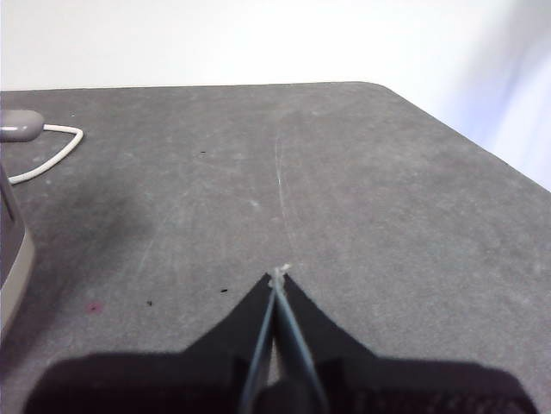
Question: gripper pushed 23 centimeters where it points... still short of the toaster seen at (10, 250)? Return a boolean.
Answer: False

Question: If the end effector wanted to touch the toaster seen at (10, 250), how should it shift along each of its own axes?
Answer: It's 168 millimeters left, 41 millimeters down and 100 millimeters forward.

